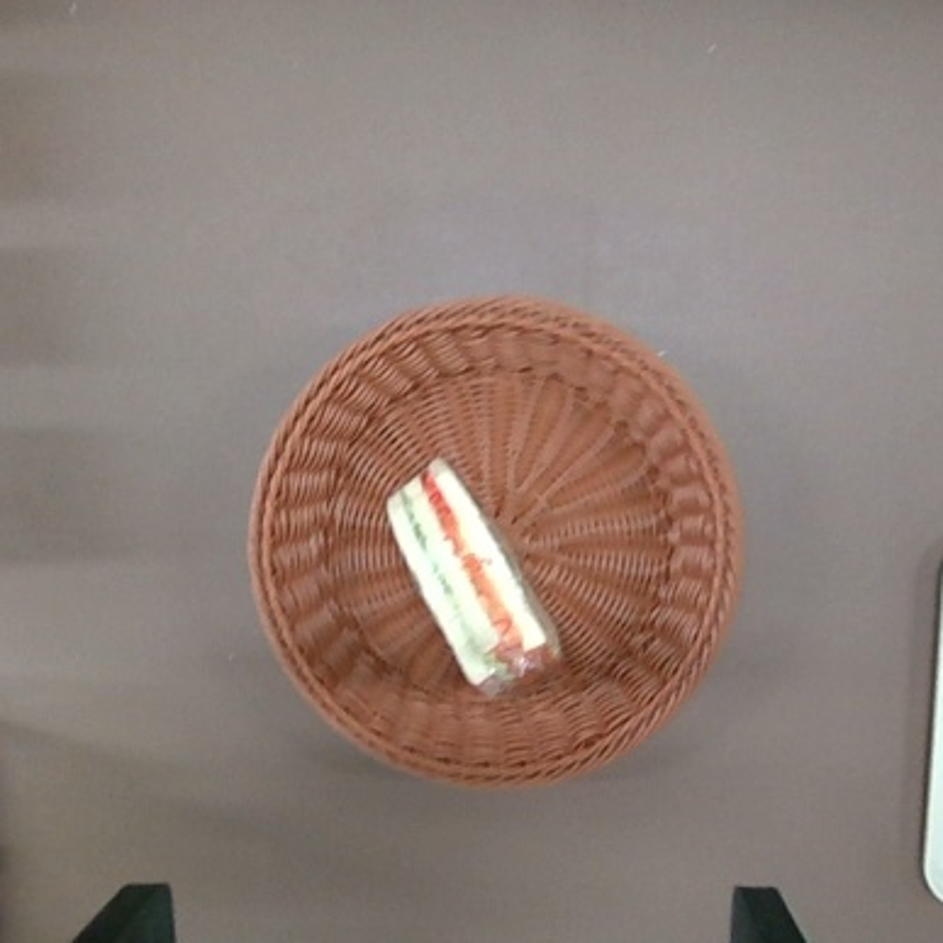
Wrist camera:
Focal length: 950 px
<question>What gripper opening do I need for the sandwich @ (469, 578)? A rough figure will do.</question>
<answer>Approximately 5 centimeters</answer>
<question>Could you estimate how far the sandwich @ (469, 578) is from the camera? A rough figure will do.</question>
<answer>Approximately 52 centimeters</answer>
